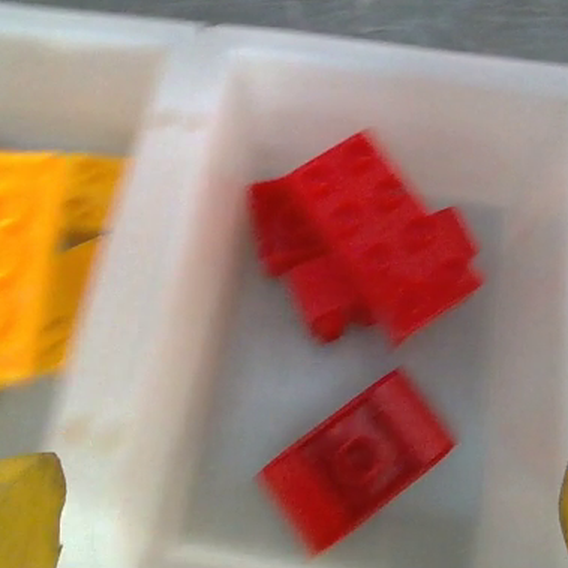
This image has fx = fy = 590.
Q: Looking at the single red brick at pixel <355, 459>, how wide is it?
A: approx. 0.032 m
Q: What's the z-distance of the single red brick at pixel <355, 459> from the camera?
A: approx. 0.187 m
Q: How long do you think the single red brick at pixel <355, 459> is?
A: approx. 0.057 m
